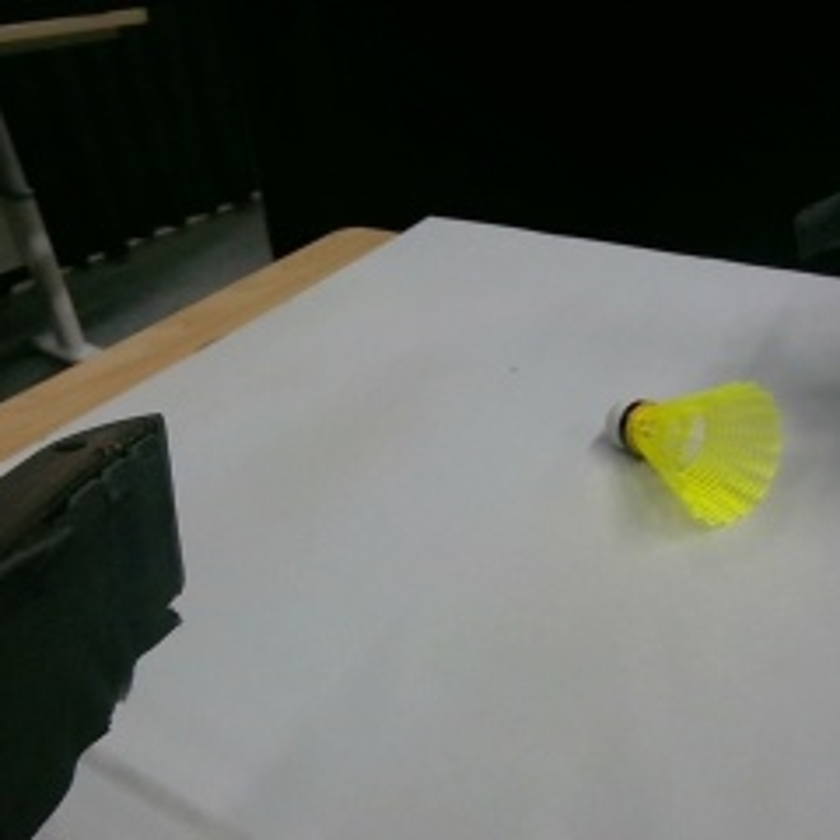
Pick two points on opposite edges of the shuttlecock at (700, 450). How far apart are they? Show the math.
Physical span ~ 6.1 cm
Opposite edges: (689, 394), (716, 528)
Span in pixels = sqrt((716 - 689)**2 + (528 - 394)**2) = 137 px
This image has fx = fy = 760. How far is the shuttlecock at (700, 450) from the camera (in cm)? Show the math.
Depth = focal length * physical span / span in pixels = 760 * 6.1 / 137 = 33.8 cm
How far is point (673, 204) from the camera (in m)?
1.020
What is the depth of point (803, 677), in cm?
26.8
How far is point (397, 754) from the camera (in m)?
0.249
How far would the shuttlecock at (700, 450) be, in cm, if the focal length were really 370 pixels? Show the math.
Depth = focal length * physical span / span in pixels = 370 * 6.1 / 137 = 16.5 cm
